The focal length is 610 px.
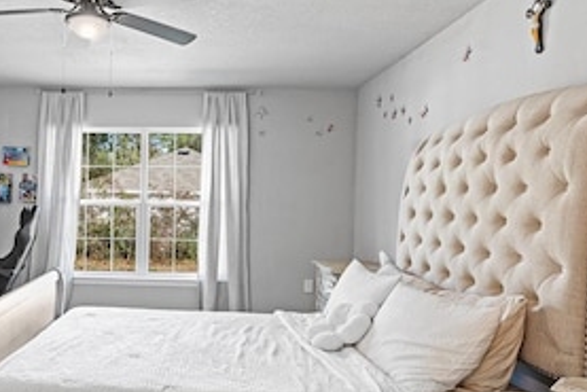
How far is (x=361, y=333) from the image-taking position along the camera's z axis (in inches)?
108

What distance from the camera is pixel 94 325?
2850 mm

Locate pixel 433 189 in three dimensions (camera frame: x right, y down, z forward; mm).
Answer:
(664, -27, 3298)

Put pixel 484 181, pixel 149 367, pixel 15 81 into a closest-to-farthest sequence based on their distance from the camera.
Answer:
pixel 149 367
pixel 484 181
pixel 15 81

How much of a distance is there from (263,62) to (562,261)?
118 inches

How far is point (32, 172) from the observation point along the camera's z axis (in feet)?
17.9

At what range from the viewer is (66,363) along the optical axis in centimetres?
215

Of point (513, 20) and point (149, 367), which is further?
point (513, 20)

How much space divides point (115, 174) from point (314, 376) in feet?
13.2

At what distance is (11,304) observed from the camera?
2.50 m

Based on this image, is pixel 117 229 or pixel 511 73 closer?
pixel 511 73

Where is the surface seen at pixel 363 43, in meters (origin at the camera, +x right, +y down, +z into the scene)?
(0.41, -1.00, 4.23)

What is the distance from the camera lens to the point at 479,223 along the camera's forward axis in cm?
276

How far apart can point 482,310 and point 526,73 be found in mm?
1202

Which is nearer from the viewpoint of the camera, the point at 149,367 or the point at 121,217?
the point at 149,367

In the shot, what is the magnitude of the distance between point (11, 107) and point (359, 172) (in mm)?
3320

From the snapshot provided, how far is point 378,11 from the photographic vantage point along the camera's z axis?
11.6 ft

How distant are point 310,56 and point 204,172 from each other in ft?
5.55

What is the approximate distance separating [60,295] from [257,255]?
74.7 inches

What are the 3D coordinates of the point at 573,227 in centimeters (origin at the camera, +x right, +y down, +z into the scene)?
(86, 11, 219)

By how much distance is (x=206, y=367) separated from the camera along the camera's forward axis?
7.58 feet

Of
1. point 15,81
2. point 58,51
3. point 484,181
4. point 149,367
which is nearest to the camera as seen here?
point 149,367

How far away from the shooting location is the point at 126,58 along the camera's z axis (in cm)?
441
